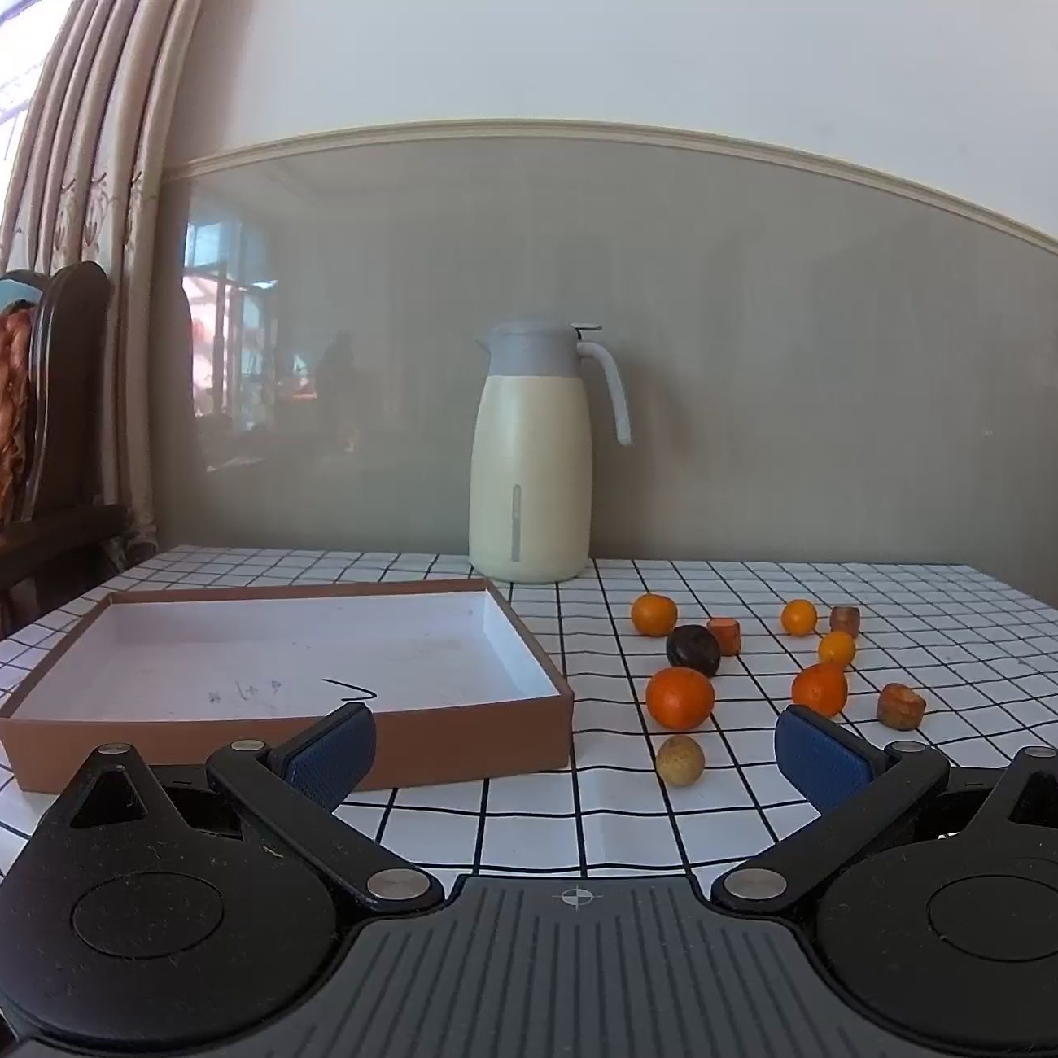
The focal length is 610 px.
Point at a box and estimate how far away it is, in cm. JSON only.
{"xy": [172, 674], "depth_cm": 37.0}
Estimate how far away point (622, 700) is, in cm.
40.5
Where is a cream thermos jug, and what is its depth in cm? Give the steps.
Location: (530, 468)
Endpoints: (544, 581), (558, 323)
Span in pixels = √((558 - 544)² + (581 - 323)²) = 258 px
Actual span ≈ 26.8 cm
Distance from the camera = focal length × actual span / span in pixels = 610 × 26.8 / 258 = 63.4 cm
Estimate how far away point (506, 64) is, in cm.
62.3
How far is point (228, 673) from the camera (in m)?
0.39
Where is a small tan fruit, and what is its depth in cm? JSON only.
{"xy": [679, 762], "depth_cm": 30.3}
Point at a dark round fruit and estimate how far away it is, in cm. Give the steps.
Location: (692, 648)
Endpoints: (667, 638), (720, 657)
Span in pixels = √((720 - 667)² + (657 - 638)²) = 56 px
Actual span ≈ 4.2 cm
Distance from the camera = focal length × actual span / span in pixels = 610 × 4.2 / 56 = 45.8 cm
